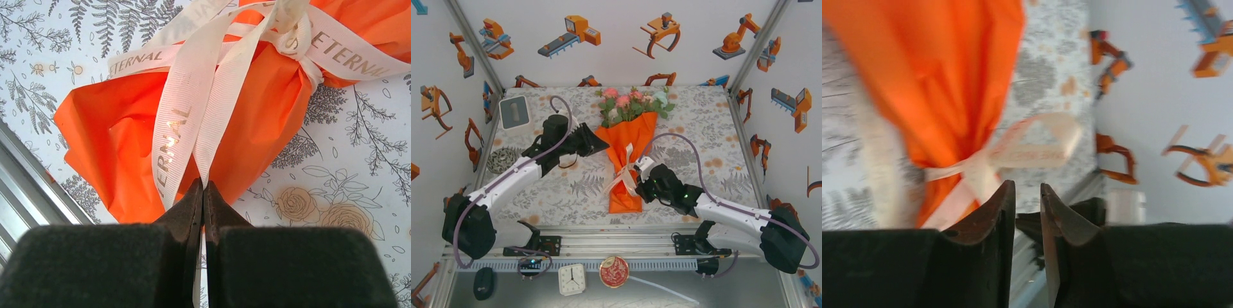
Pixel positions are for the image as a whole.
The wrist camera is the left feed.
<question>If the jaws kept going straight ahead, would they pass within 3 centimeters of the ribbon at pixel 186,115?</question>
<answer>no</answer>
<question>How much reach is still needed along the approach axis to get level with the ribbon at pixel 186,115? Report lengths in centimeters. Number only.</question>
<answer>1.4</answer>
